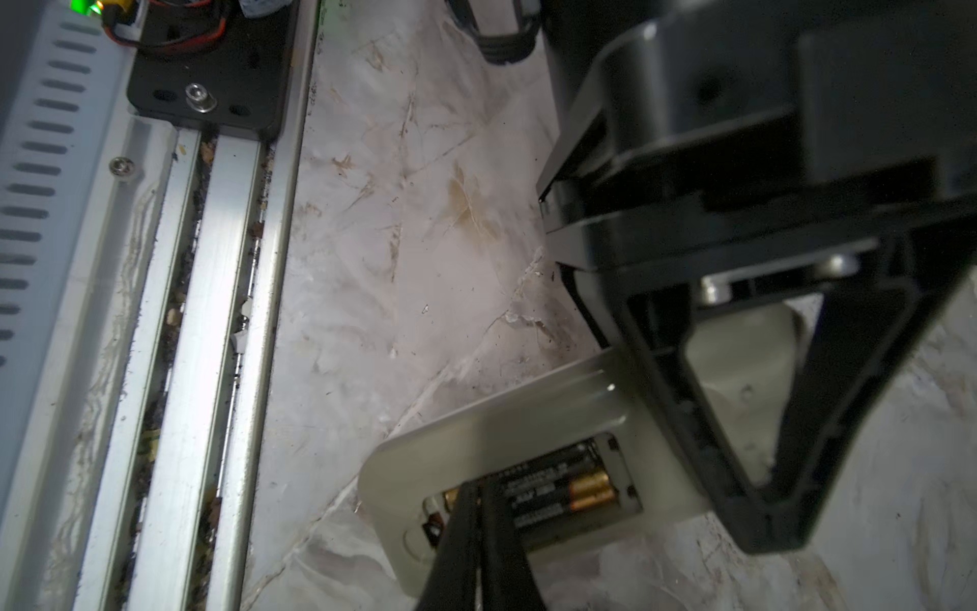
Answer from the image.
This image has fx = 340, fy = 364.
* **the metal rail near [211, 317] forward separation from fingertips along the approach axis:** 96 millimeters.
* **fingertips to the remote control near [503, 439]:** 17 millimeters.
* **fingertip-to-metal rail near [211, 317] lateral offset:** Left by 138 millimeters.
